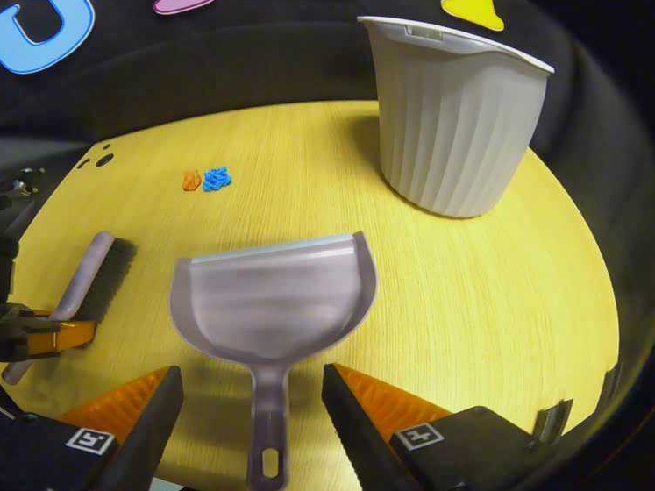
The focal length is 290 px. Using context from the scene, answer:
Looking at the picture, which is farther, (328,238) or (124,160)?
(124,160)

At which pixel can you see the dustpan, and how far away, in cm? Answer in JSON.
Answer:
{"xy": [273, 300], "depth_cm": 26.5}

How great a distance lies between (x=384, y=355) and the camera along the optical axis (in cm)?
23.8

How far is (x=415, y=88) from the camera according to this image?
0.220m

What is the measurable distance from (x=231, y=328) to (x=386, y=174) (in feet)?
0.958

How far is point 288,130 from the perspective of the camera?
19.24 inches

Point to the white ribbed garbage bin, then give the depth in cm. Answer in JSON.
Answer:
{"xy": [453, 117], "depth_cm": 22.6}

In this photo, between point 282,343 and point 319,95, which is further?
point 319,95

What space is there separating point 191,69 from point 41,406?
0.715m

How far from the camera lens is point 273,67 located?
457 mm

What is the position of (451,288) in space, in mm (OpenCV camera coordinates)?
(136, 50, 279)

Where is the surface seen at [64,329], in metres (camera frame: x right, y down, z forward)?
(-0.260, 0.101, 0.180)

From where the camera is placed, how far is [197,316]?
0.249m

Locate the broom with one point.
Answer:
(87, 284)

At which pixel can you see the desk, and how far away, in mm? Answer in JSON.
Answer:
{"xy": [471, 296], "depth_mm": 272}

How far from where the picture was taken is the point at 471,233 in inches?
12.82

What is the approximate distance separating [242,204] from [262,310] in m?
0.181

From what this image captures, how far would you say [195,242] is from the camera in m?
0.324

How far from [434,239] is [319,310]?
0.168 metres

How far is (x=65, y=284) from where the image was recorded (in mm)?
273

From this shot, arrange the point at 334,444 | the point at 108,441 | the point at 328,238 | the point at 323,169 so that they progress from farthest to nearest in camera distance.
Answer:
the point at 323,169
the point at 328,238
the point at 334,444
the point at 108,441
